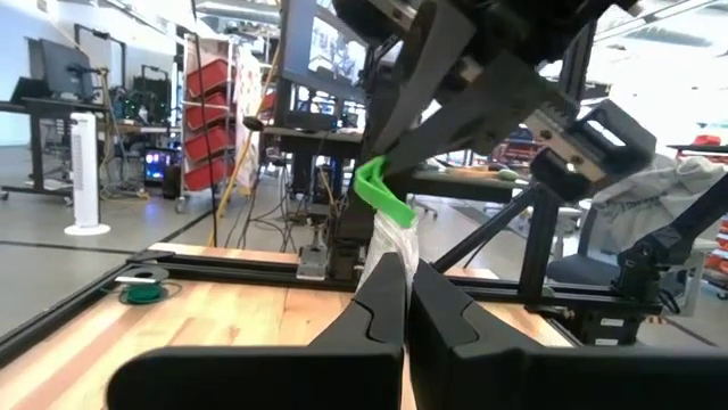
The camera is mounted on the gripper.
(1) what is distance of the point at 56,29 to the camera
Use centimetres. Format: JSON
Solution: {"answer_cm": 372.7}
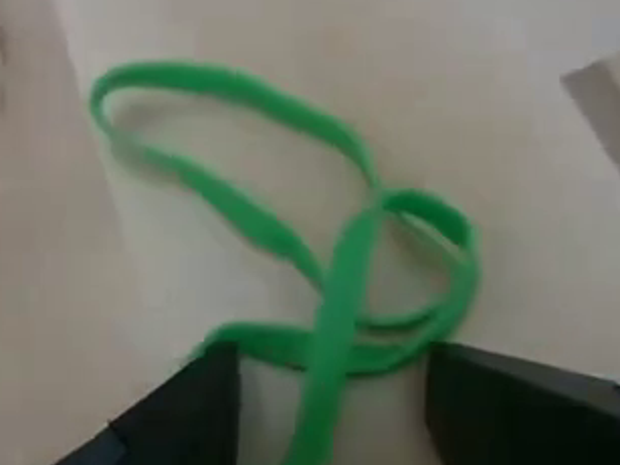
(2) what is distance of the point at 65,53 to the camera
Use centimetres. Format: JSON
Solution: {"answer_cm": 13.8}
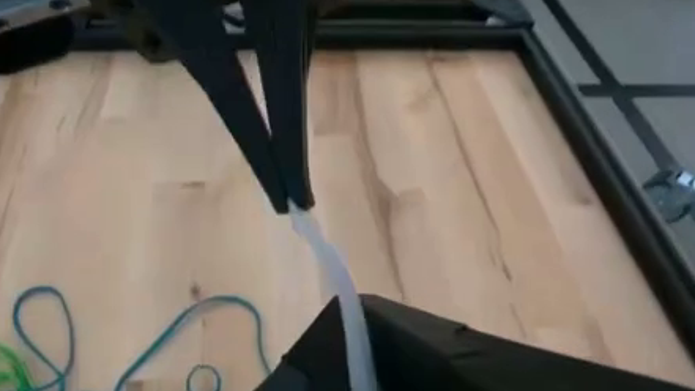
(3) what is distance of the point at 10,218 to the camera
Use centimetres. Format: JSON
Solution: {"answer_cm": 34.3}
